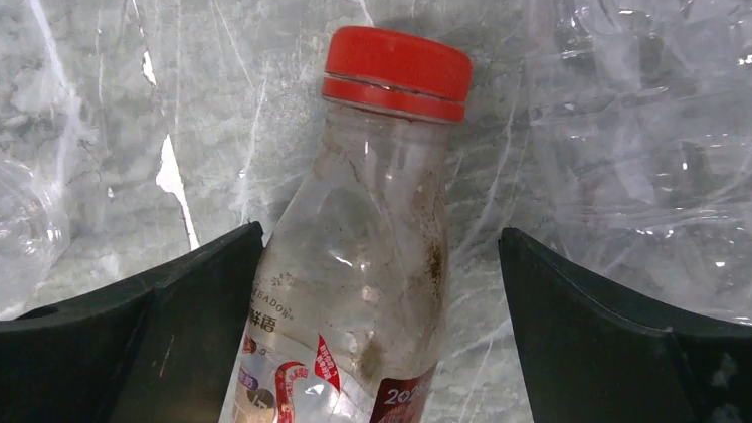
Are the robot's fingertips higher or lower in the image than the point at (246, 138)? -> lower
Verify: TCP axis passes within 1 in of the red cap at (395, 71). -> no
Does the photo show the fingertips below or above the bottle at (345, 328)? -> above
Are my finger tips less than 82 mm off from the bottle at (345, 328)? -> yes
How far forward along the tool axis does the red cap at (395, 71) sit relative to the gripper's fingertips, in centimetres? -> approximately 0.8 cm
